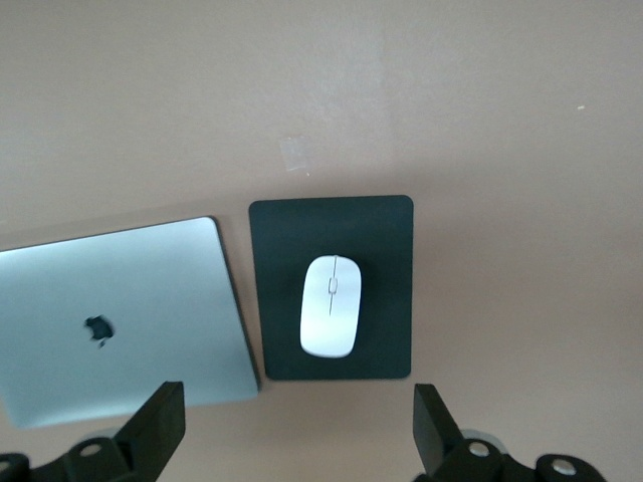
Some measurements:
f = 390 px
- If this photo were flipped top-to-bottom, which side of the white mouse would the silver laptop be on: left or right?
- Left
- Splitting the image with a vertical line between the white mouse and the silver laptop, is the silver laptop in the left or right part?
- Left
